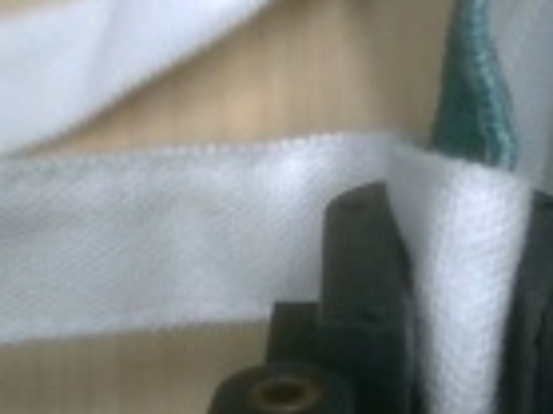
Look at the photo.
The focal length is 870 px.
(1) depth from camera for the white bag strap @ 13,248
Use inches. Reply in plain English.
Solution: The white bag strap @ 13,248 has a depth from the camera of 4.3 in.
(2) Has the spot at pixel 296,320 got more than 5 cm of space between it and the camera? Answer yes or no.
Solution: Yes.
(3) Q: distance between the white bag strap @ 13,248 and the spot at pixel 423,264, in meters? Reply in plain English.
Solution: The Euclidean distance from the white bag strap @ 13,248 to the spot at pixel 423,264 measures 0.052 m.
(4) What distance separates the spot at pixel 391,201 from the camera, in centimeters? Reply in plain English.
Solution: The camera sees the spot at pixel 391,201 at a depth of 9.6 cm.
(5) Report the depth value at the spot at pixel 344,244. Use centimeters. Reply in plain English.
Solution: In this image, the depth of the spot at pixel 344,244 is roughly 8.9 cm.
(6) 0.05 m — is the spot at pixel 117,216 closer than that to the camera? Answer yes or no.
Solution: No.
